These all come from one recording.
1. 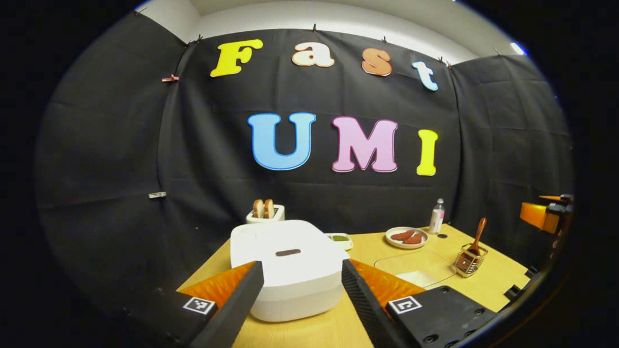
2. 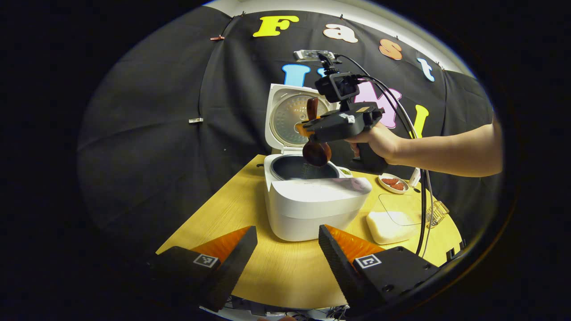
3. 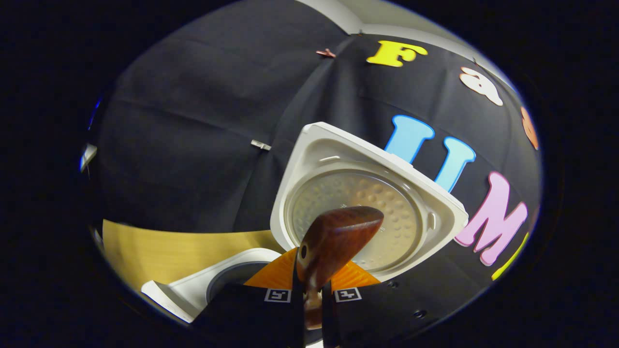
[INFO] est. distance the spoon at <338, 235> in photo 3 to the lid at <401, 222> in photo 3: 153 millimeters.
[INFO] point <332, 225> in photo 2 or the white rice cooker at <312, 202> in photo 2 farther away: Point <332, 225> in photo 2.
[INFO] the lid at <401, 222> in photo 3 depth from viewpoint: 167 millimeters.
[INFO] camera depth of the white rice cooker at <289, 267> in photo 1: 267 millimeters.
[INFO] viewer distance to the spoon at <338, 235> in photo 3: 61 millimeters.
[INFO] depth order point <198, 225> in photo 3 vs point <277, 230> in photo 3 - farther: Point <198, 225> in photo 3.
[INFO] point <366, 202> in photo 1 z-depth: 860 millimeters.
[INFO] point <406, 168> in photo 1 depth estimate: 848 millimeters.
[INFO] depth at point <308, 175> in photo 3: 197 millimeters.
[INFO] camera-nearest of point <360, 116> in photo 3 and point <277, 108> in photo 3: Point <360, 116> in photo 3.
